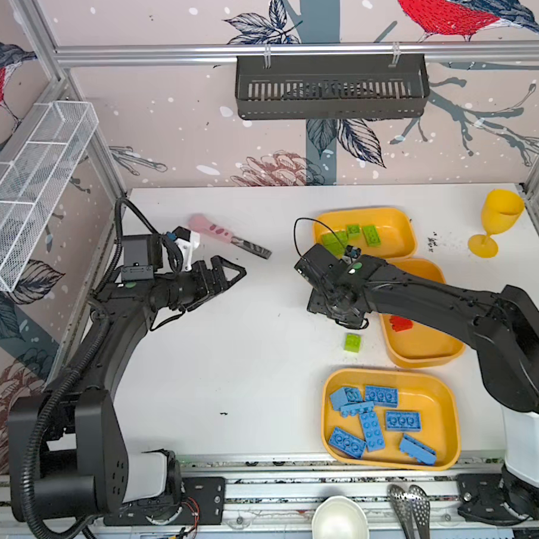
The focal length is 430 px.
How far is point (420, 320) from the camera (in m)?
0.604
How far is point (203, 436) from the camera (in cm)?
82.7
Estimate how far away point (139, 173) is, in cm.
125.6
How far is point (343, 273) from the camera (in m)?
0.679
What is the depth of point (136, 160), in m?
1.216
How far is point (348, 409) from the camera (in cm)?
82.2
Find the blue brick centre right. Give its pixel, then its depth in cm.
(398, 420), 81.3 cm
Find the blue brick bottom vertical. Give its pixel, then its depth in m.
(352, 409), 0.823 m
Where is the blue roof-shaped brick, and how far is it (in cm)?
(340, 396), 83.1 cm
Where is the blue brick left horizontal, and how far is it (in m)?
(342, 440), 0.790 m
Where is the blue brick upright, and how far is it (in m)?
(373, 438), 0.799 m
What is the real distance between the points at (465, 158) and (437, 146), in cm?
10.1
